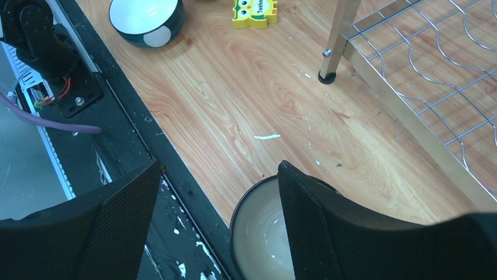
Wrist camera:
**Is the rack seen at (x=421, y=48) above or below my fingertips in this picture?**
above

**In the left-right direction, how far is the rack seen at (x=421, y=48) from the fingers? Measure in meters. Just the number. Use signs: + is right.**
+0.267

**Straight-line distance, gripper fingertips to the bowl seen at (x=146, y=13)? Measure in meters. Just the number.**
0.381

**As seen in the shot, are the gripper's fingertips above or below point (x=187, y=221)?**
above

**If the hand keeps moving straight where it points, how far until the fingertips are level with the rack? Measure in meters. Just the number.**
0.242

